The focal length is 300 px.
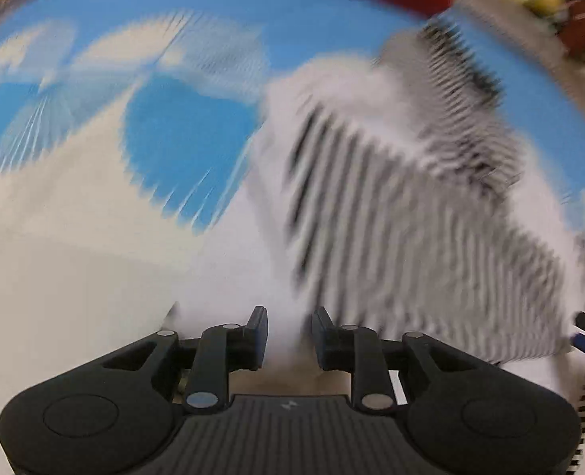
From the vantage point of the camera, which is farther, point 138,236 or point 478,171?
point 478,171

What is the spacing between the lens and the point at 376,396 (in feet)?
0.197

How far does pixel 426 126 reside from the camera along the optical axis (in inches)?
12.16

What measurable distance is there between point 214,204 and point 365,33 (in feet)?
1.249

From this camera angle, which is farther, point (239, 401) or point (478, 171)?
point (478, 171)

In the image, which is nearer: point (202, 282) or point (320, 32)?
point (202, 282)

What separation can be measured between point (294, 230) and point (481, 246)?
190mm

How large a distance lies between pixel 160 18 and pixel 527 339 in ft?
2.012

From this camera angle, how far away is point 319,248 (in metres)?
0.222

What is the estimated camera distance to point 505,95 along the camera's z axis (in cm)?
42.1

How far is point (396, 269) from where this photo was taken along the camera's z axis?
0.749 feet

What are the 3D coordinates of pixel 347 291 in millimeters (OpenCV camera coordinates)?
(40, 39, 213)

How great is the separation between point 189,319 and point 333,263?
0.109 meters

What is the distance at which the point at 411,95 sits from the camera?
1.089ft

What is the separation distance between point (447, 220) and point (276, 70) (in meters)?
0.240

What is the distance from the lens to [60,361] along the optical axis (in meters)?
0.147

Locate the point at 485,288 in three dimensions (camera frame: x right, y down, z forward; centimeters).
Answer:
(18.3, 4.8, 24.0)

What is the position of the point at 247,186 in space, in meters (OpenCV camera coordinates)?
(-0.035, -0.040, 0.231)

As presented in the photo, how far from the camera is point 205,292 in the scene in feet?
0.631

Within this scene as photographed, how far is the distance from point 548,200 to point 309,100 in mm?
378

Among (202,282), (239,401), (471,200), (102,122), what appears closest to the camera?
(239,401)

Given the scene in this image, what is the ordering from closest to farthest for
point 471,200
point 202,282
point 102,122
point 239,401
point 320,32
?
point 239,401 → point 202,282 → point 102,122 → point 471,200 → point 320,32

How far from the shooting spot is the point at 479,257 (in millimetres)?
251
